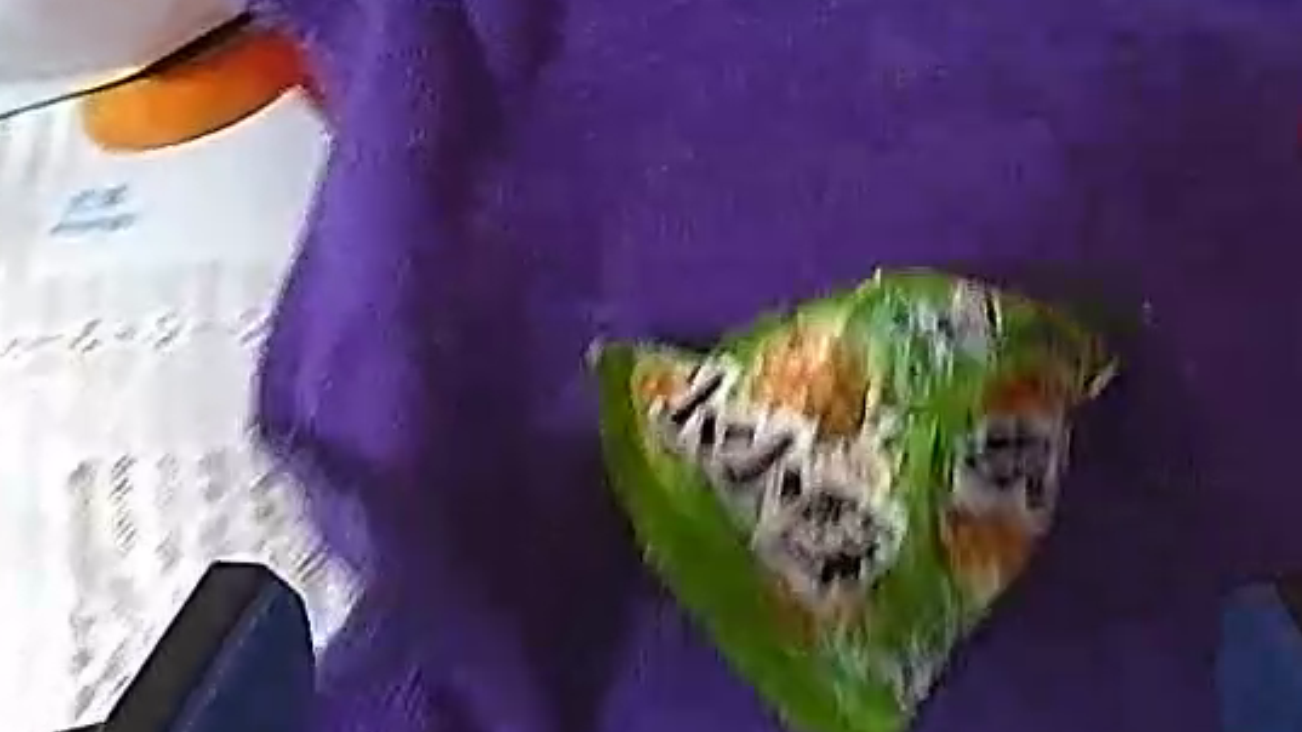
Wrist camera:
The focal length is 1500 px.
What's the grasp width for the green snack packet? Report lengths in meters. -> Looks like 0.059 metres.
How far away does the purple cloth sit from the point where this was shot? Report lengths in meters. -> I'd estimate 0.281 metres.
Quick one: depth of the green snack packet? Report lengths in meters. -> That's 0.198 metres.
